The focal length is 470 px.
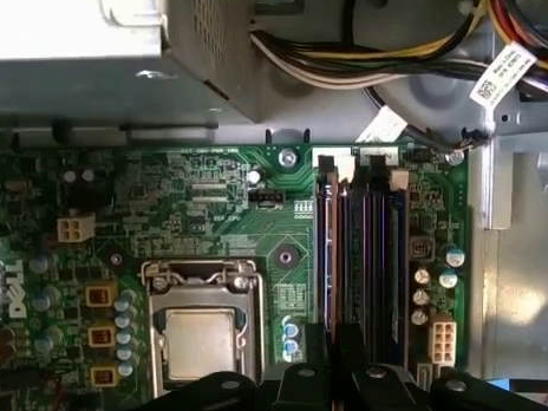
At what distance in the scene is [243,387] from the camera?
0.108 m

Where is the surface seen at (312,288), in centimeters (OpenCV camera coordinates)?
(1.7, 3.7, 20.7)

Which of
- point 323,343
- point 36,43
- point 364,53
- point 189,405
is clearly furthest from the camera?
point 364,53

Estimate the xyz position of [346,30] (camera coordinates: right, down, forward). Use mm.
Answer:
(32, -77, 201)

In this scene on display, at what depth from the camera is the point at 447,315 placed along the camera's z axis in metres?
0.198

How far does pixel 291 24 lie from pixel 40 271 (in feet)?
0.497

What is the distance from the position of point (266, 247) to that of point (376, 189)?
0.055m

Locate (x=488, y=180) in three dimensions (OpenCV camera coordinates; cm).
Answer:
(9.6, -1.1, 20.5)

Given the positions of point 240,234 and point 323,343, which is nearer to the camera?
point 323,343

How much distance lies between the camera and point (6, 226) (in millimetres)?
209

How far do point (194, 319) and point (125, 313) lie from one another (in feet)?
0.100

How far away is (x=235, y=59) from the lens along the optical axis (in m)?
0.132

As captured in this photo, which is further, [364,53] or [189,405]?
[364,53]

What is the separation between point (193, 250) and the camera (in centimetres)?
20.8

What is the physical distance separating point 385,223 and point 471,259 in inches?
2.30

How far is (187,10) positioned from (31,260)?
16.9 centimetres

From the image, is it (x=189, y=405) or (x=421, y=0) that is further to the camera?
(x=421, y=0)

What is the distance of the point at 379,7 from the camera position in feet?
0.661

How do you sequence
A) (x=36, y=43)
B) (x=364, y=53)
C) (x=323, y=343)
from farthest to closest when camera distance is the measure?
(x=364, y=53)
(x=323, y=343)
(x=36, y=43)

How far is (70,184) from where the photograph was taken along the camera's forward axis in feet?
0.675

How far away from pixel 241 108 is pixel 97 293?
0.371ft

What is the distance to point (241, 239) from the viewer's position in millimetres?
206

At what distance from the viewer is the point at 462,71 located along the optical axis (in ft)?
0.621
